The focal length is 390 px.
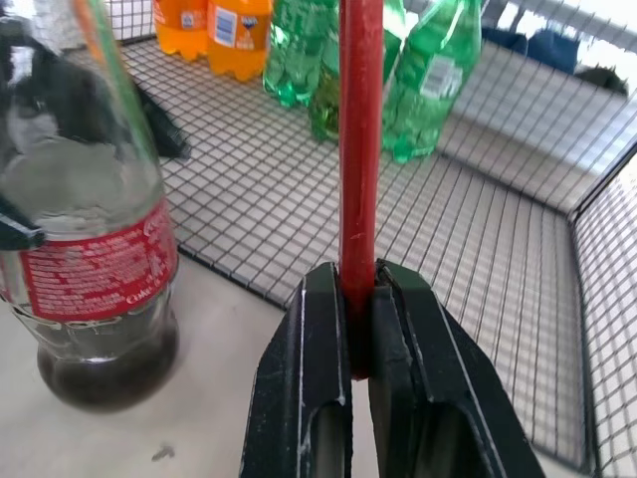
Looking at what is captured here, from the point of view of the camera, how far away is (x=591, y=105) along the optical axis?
453mm

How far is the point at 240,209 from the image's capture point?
28.1cm

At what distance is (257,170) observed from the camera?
1.056 ft

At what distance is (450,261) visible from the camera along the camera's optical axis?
0.983 feet

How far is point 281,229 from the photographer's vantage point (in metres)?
0.276

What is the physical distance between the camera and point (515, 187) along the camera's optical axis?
0.403 m

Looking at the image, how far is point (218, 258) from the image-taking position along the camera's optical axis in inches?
9.63

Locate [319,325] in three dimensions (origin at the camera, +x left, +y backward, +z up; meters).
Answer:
(-0.001, -0.069, -0.015)

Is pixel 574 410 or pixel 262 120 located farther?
pixel 262 120

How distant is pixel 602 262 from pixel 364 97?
365 mm

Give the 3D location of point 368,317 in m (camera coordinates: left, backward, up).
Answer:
(-0.011, -0.080, -0.016)

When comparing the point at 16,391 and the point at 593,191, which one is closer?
the point at 16,391

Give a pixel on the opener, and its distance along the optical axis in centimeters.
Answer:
(358, 149), 6.9 centimeters

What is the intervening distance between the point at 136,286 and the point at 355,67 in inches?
4.06

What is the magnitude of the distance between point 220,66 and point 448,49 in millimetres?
222

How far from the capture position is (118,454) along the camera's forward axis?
0.159 metres

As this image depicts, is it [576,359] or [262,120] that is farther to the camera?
[262,120]

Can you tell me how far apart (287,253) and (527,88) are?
38.9 centimetres
